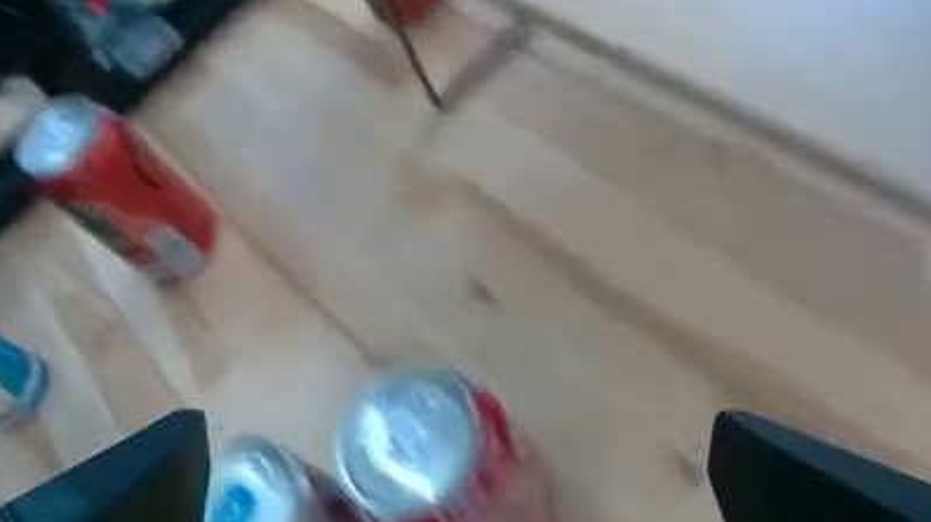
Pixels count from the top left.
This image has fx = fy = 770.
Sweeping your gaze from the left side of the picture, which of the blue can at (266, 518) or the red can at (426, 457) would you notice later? the red can
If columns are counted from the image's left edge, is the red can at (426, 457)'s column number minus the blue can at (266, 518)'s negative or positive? positive
